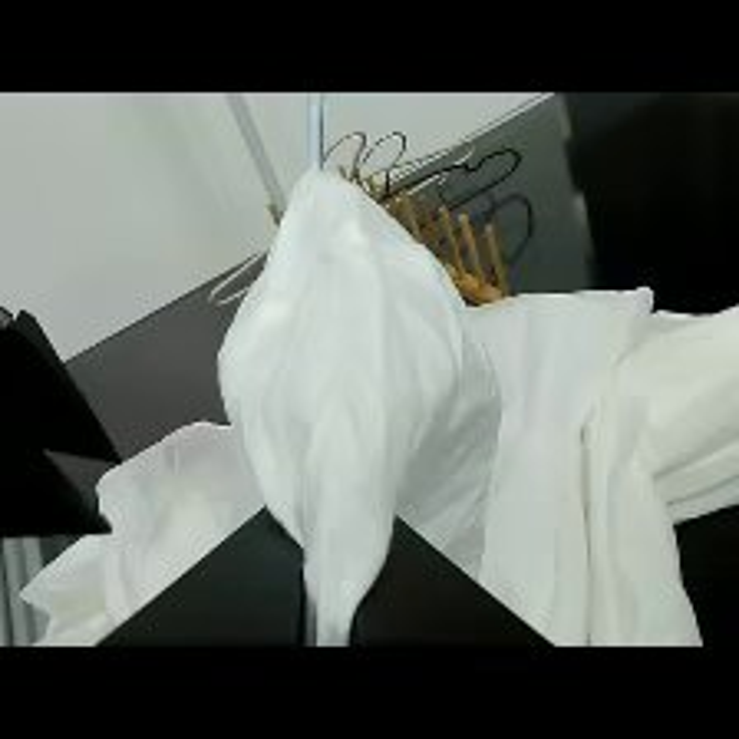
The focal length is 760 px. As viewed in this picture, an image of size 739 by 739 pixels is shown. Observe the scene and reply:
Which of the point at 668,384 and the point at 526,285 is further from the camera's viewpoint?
the point at 526,285

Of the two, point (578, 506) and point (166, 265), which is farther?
point (166, 265)

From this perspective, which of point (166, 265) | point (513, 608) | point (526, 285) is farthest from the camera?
point (166, 265)

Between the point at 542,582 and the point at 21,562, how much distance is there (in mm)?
496

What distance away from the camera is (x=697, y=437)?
511 millimetres

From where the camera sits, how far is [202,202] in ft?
3.480

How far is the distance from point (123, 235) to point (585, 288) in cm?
61.9

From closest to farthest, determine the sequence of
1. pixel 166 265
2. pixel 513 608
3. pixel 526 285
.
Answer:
pixel 513 608
pixel 526 285
pixel 166 265

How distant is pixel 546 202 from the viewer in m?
0.891

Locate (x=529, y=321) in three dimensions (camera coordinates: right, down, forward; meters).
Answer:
(0.171, -0.072, 0.620)

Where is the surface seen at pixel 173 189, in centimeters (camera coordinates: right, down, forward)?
(-20.1, -30.2, 103.6)

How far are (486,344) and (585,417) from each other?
4.96 inches

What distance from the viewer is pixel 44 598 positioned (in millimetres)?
559

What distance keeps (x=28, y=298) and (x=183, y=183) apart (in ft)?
0.858

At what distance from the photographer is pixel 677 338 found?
56.1 centimetres

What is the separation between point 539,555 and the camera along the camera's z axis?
0.457 metres

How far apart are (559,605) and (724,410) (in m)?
0.196

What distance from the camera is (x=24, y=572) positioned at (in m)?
0.701

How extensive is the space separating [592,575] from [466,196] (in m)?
0.665

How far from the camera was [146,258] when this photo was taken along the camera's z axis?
41.73 inches

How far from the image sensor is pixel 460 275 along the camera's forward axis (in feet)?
2.600

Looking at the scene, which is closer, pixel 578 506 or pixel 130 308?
pixel 578 506

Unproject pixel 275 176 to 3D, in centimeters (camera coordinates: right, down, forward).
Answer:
(-6.3, -33.3, 107.9)
